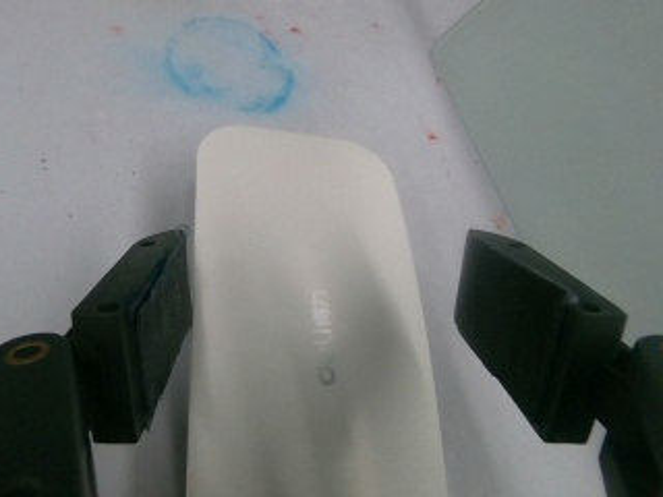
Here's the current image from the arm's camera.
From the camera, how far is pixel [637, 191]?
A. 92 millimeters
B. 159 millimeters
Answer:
B.
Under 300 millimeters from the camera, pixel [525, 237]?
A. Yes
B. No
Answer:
A.
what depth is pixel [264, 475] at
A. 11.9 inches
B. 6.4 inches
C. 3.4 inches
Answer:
C.
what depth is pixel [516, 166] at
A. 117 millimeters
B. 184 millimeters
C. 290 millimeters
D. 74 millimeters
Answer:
B.
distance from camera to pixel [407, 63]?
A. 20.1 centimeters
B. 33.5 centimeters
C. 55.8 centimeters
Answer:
A.
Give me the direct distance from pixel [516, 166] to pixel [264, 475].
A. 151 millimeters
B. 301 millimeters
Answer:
A.
